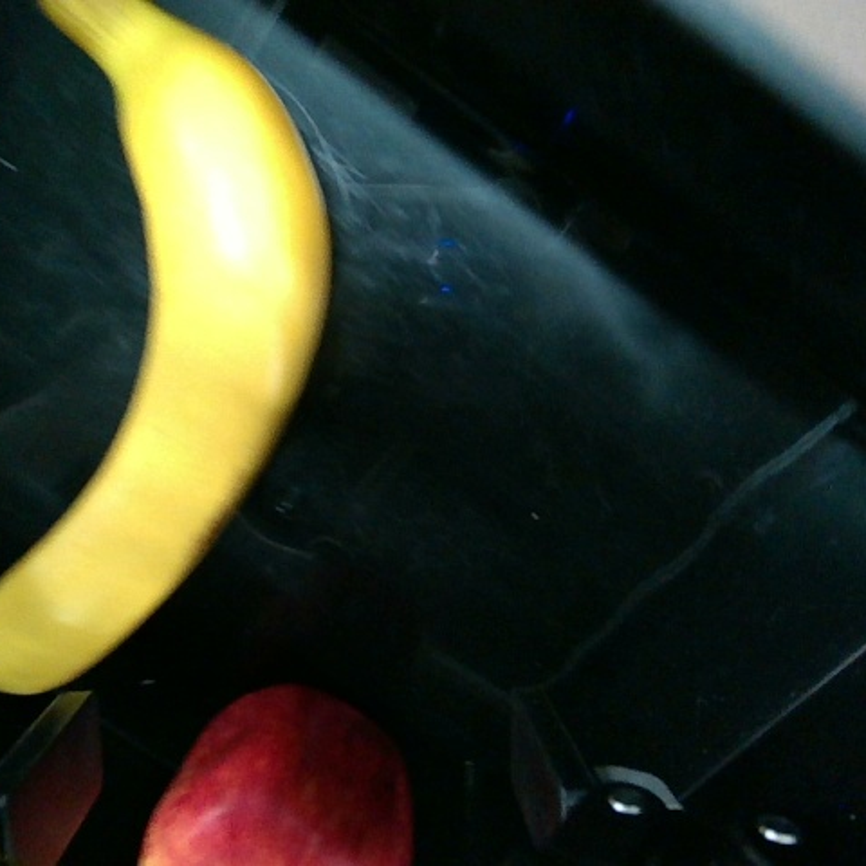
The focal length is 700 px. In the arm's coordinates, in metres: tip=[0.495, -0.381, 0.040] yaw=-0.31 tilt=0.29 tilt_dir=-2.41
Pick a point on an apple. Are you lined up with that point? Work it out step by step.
Apple: pixel (280, 782)
Spot straight below the gripper: (342, 598)
Offset right in the image ≈ -0.008 m
Offset up in the image ≈ -0.024 m
Image right, in the arm's axes = (cos(yaw), sin(yaw)) = (cos(-0.31), sin(-0.31)) = (0.952, -0.305)
Image up, in the arm's axes = (-sin(yaw), cos(yaw)) = (0.305, 0.952)
Move = offset right × image right + offset up × image up = -0.008 × (0.952, -0.305) + (-0.024) × (0.305, 0.952) = (-0.015, -0.020) m
Target = tip + move = (0.495, -0.381) + (-0.015, -0.020) = (0.480, -0.401) m
Distance to move = √((-0.015)² + (-0.020)²) = 0.025 m
Lined up (within 0.02 m)? 0.025 ≥ 0.02, so no
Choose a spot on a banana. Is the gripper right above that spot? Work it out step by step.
Banana: pixel (183, 370)
Spot straight below the gripper: (342, 598)
Offset right in the image ≈ -0.028 m
Offset up in the image ≈ 0.077 m
Image right, in the arm's axes = (cos(yaw), sin(yaw)) = (cos(-0.31), sin(-0.31)) = (0.952, -0.305)
Image up, in the arm's axes = (-sin(yaw), cos(yaw)) = (0.305, 0.952)
Move = offset right × image right + offset up × image up = -0.028 × (0.952, -0.305) + 0.077 × (0.305, 0.952) = (-0.003, 0.082) m
Target = tip + move = (0.495, -0.381) + (-0.003, 0.082) = (0.492, -0.299) m
Distance to move = √((-0.003)² + 0.082²) = 0.082 m
Lined up (within 0.02 m)? 0.082 ≥ 0.02, so no
